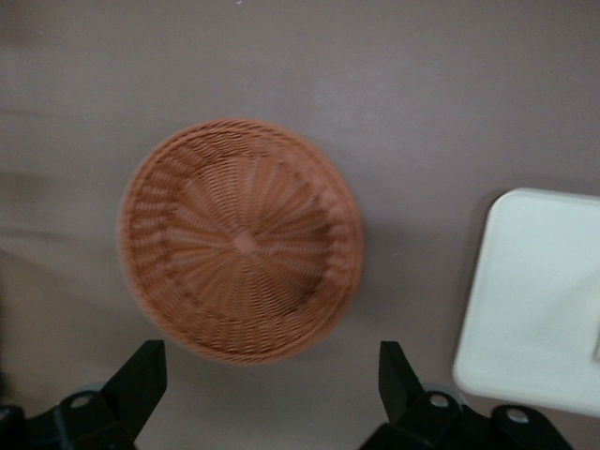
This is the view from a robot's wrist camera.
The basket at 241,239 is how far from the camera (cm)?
46.7 cm

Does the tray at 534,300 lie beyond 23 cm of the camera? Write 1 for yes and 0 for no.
1

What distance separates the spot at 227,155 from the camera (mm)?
453 mm

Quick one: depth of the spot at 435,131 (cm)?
42.8 cm

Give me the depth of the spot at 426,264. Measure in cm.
45.7 cm

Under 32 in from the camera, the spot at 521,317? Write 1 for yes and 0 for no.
1

